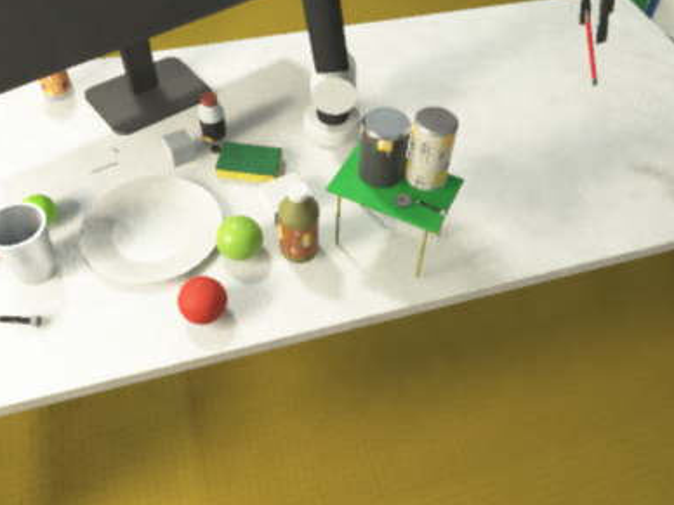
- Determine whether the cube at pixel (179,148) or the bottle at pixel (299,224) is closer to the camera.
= bottle
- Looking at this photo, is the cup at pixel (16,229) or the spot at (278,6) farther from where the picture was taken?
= spot at (278,6)
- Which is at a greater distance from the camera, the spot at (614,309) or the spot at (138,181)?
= spot at (614,309)
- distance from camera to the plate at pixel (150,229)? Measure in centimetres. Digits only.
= 114.6
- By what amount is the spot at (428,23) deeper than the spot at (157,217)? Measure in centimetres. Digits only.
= 40.5
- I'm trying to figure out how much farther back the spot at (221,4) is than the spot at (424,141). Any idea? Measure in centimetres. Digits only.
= 37.3
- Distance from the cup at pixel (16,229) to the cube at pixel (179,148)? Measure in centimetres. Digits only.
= 31.0
